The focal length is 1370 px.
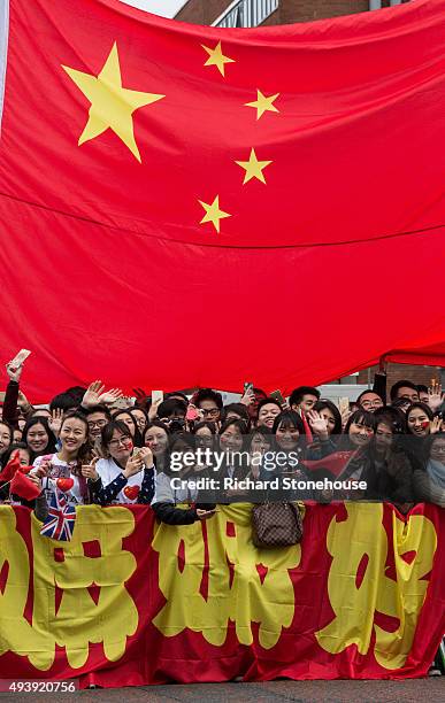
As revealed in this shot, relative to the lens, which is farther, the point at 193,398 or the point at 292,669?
the point at 193,398

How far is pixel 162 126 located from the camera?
9648 mm

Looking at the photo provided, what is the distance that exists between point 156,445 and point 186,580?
85 cm

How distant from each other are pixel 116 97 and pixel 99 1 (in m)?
0.67

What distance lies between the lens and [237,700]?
7.62 meters

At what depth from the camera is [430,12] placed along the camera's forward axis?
401 inches

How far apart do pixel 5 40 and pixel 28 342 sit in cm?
208

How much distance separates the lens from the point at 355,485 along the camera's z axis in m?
8.67

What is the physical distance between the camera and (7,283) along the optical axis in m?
8.95

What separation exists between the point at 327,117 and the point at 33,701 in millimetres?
4784

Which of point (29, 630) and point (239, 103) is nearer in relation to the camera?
point (29, 630)

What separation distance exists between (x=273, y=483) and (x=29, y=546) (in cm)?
154

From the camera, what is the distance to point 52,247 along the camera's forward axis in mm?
9148

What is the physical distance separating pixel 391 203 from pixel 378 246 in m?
0.33

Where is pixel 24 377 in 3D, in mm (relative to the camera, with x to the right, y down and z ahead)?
(-1303, 170, 9047)

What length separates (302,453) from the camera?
8.66m

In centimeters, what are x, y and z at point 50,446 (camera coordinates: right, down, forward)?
(-119, 65, 945)

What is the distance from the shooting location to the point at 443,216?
992 centimetres

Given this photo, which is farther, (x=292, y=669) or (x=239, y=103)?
(x=239, y=103)

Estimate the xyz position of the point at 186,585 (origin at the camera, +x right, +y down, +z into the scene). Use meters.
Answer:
(-0.22, 1.43, 8.41)

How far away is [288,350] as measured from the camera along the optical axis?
955cm
